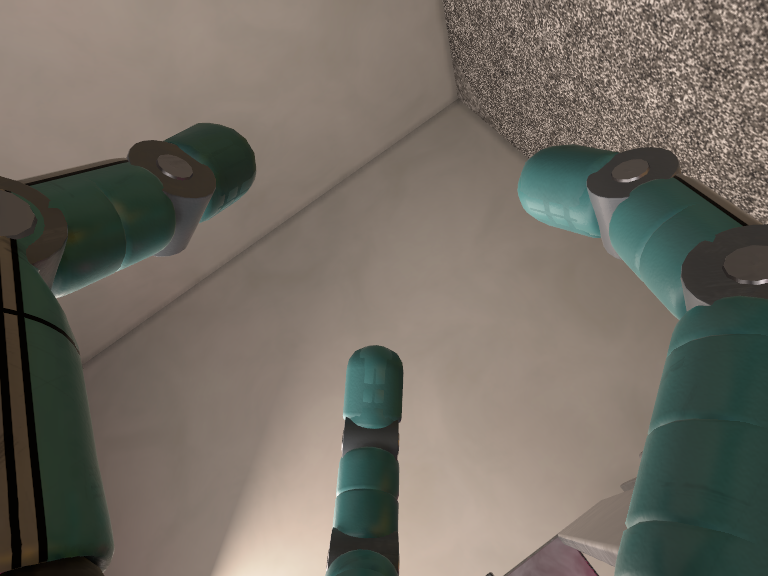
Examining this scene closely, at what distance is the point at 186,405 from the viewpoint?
7.705 feet

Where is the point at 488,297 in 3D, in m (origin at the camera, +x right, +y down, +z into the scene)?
(0.451, 0.041, 2.201)

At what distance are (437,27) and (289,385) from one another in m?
1.735

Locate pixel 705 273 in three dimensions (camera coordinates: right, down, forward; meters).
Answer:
(0.045, -0.002, 0.072)

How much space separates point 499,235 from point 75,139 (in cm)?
170.8

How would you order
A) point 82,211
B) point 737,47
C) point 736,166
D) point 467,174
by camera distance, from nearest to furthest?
point 82,211
point 737,47
point 736,166
point 467,174

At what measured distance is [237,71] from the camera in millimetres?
1925

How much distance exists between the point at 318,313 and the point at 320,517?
2.852 feet

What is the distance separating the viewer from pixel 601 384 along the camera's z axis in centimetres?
194.1

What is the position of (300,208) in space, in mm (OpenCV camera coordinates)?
(-434, -413, 2650)

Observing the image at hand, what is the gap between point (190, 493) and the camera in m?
2.168

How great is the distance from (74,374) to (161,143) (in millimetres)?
53

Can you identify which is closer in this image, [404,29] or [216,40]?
[216,40]

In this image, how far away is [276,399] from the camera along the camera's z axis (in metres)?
2.249

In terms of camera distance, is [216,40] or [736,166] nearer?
[736,166]

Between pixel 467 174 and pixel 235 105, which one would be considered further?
pixel 467 174

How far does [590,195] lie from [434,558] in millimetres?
2007

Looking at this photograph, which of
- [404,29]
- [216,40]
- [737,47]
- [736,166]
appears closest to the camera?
[737,47]

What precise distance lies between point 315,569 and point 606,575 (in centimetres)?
102.8

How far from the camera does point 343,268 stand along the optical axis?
2445 mm

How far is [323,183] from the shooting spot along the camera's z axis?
261.0 cm

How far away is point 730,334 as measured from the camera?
0.063 metres

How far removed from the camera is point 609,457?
1833 mm
